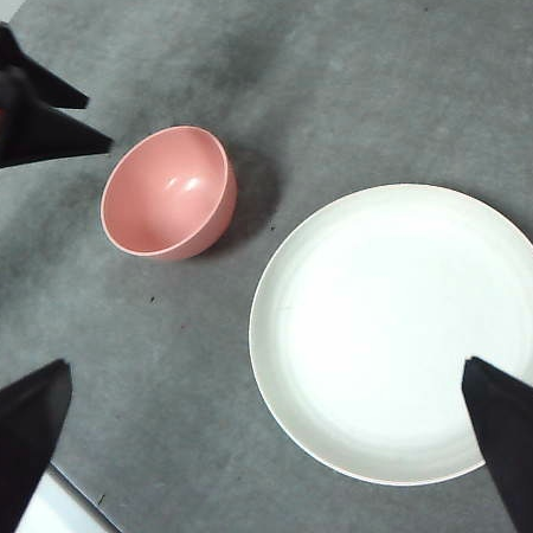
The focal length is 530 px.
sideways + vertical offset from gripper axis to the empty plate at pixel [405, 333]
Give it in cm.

right: 9.5 cm, down: 11.5 cm

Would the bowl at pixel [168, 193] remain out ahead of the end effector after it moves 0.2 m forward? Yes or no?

yes

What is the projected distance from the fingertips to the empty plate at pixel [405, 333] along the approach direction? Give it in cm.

21.5 cm

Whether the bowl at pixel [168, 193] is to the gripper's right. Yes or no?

no

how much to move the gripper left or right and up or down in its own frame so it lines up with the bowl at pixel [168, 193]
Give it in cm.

left: 8.9 cm, down: 5.8 cm

